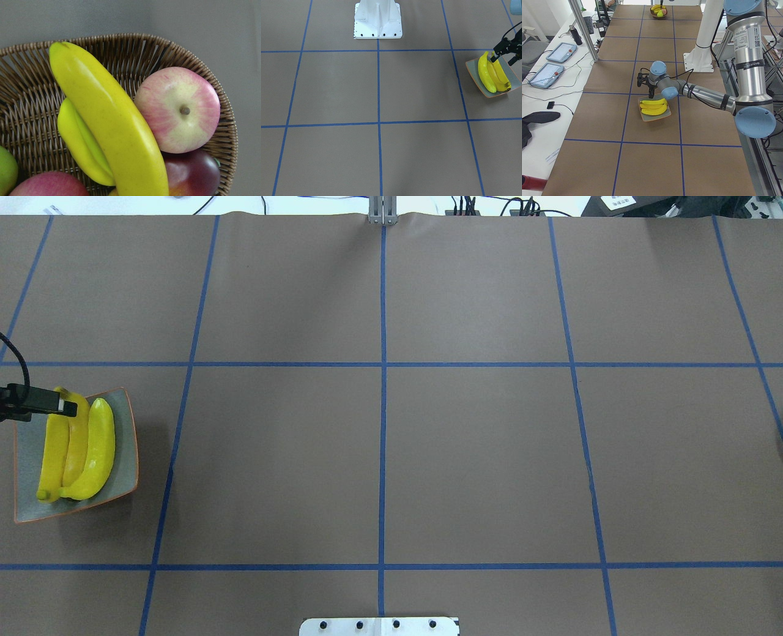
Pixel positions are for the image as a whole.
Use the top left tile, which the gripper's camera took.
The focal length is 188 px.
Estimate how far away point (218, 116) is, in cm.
17.5
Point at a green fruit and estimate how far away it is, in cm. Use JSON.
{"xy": [6, 171], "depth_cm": 16.7}
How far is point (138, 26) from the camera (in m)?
0.247
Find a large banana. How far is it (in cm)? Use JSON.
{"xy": [110, 122], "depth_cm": 13.7}
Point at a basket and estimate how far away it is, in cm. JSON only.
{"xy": [122, 45], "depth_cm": 20.8}
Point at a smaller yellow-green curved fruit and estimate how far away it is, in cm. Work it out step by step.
Location: (80, 143)
Opposite edges: (60, 110), (106, 185)
Size in the image = sqrt((106 - 60)^2 + (185 - 110)^2) = 88 px
Physical size: about 8.2 cm
Depth = focal length * physical size / size in the image = 188 * 8.2 / 88 = 17.5 cm
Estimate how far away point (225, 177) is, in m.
0.212
